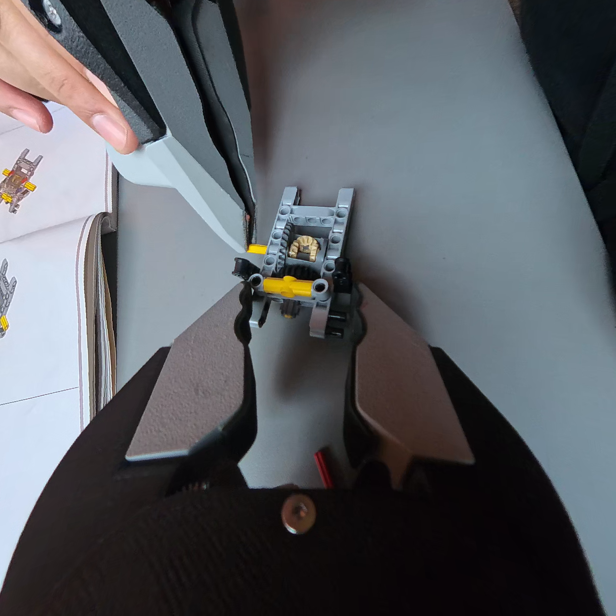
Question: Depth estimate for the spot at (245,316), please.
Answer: Around 4.3 inches.

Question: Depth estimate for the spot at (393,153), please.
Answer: Around 6.8 inches.

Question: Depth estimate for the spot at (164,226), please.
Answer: Around 7.6 inches.

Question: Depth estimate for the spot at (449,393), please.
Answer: Around 3.0 inches.

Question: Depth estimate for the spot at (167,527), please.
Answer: Around 1.8 inches.

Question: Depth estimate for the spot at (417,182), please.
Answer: Around 6.5 inches.

